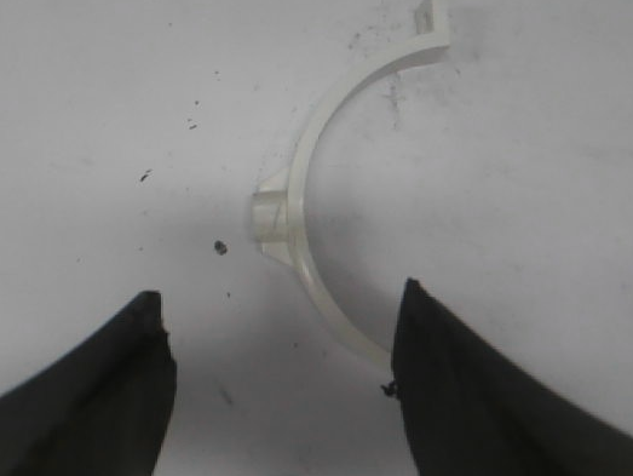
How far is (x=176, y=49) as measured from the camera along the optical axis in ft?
0.721

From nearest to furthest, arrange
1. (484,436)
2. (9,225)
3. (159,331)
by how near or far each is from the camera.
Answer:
(484,436), (159,331), (9,225)

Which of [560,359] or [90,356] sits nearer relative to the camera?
[90,356]

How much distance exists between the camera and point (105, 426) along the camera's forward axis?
0.086 meters

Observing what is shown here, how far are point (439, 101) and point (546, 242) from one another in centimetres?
6.7

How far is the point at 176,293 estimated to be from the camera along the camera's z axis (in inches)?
8.51

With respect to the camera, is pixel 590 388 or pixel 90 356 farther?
pixel 590 388

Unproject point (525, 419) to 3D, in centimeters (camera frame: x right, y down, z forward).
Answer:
(2.6, 2.2, 7.7)

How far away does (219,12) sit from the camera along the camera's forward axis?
22.2cm

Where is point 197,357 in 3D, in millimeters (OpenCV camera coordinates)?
(-43, 43, 216)

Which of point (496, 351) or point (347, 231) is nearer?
point (496, 351)

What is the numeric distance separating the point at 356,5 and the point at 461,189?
3.22 inches

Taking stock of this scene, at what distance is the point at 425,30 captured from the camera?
22.8 cm

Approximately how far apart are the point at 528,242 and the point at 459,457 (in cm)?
15.0

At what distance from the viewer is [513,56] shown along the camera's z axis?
0.757 feet

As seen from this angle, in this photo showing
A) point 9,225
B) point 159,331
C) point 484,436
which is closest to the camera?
point 484,436

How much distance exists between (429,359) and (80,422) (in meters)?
0.059

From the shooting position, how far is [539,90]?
0.758 feet

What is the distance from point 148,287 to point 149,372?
0.381 feet

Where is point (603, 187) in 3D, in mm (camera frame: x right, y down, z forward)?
(109, -20, 231)

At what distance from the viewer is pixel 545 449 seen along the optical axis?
71 millimetres

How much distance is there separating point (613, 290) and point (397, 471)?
104 millimetres

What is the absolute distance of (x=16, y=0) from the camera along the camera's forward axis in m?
0.216
